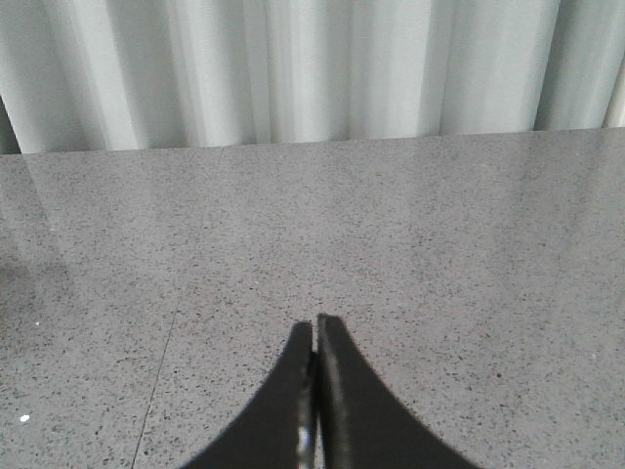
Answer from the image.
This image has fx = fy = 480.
**Question:** Depth to the spot at 233,443, please. (Unit: meters)
**Answer:** approx. 0.067 meters

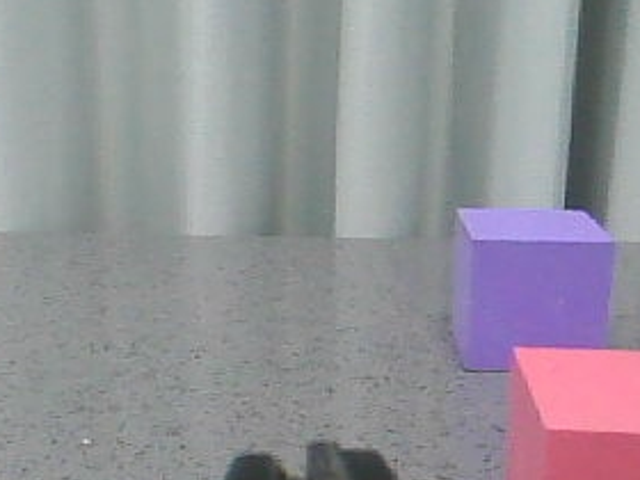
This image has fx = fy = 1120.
**Question:** Depth to the spot at 177,456, please. (Unit: meters)
**Answer:** approx. 0.403 meters

